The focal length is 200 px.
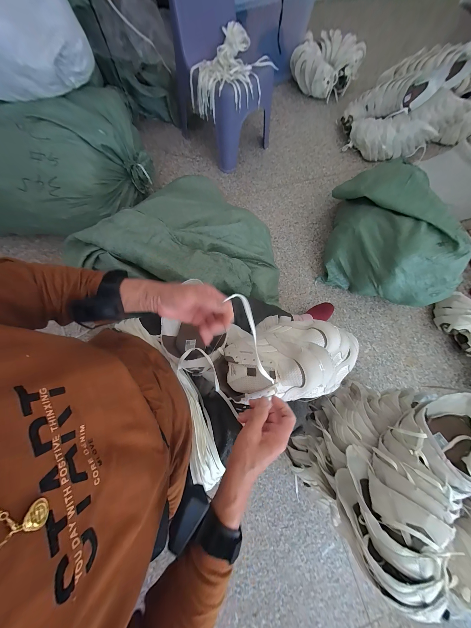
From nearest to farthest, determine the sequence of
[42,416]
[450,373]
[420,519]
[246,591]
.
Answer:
[42,416]
[420,519]
[246,591]
[450,373]

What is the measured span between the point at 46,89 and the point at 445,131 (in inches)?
72.66

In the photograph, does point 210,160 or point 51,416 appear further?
point 210,160

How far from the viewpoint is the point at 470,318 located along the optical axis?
0.834 metres

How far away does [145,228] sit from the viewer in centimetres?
59.6

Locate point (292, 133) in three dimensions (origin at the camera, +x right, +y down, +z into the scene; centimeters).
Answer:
(32.4, -102.9, 115.3)

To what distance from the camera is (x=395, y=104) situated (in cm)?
102.4

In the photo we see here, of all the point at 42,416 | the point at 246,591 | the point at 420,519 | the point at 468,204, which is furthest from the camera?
the point at 468,204

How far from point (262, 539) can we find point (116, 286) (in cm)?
98.4

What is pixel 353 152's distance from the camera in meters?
1.153

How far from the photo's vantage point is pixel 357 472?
19.12 inches

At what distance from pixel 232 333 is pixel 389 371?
2.667 feet

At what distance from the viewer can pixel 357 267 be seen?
822 millimetres

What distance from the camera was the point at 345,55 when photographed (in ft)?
3.746

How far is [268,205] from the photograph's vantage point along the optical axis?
107.1cm

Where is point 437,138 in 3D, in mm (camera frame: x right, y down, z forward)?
(1124, -978, 1127)

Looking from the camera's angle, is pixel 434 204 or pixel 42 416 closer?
pixel 42 416

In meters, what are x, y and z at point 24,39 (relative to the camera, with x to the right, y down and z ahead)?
(-0.622, -0.812, 0.597)

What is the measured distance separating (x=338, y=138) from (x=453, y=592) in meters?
1.741

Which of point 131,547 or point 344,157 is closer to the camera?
point 131,547

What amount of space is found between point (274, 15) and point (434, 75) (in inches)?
31.66

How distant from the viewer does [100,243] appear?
547 mm

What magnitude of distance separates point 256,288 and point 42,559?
69.1 centimetres
